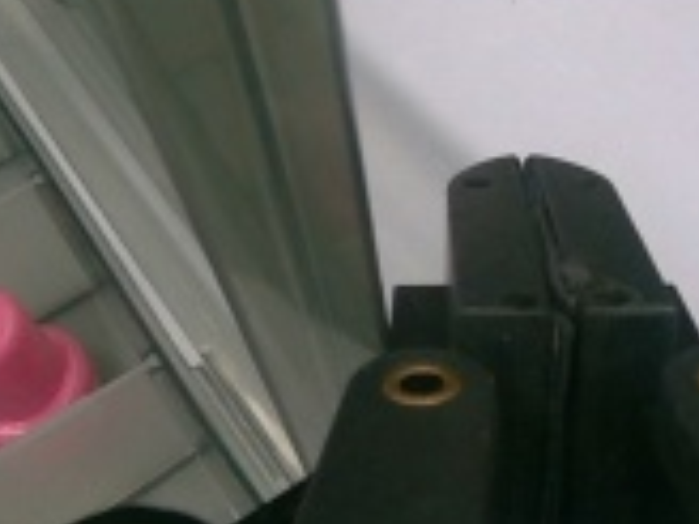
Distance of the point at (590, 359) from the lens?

7.5 cm

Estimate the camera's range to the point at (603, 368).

7.6 cm

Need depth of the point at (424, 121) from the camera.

24.1 cm

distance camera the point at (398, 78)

24.9 cm

